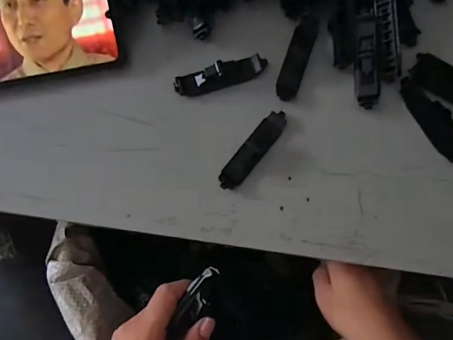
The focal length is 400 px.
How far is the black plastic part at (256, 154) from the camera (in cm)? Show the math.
Edge pixels: (284, 112), (222, 188)
Actual size ≈ 8.2 cm
Apparent size = sqrt((284 - 222)^2 + (188 - 112)^2) = 98 px
Distance from the camera = focal length * actual size / apparent size = 400 * 8.2 / 98 = 33.5 cm
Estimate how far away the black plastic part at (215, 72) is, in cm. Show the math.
Edge pixels: (174, 88), (267, 61)
Actual size ≈ 8.3 cm
Apparent size = sqrt((267 - 174)^2 + (88 - 61)^2) = 97 px
Distance from the camera = focal length * actual size / apparent size = 400 * 8.3 / 97 = 34.2 cm
